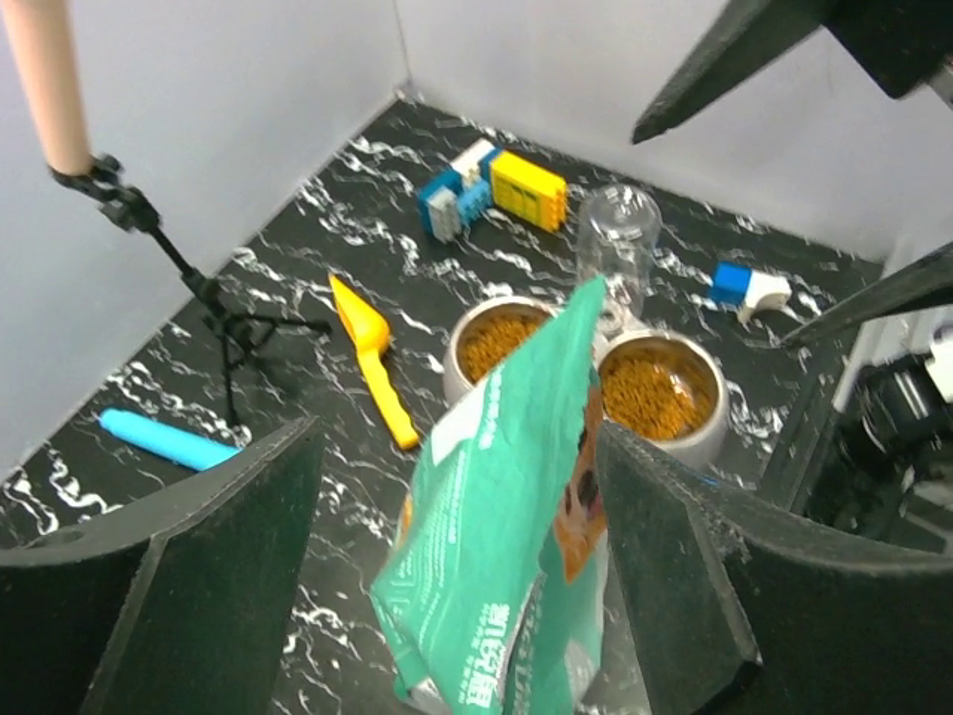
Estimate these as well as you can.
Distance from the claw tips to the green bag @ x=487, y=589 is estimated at 13.9 centimetres.
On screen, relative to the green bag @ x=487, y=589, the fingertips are higher.
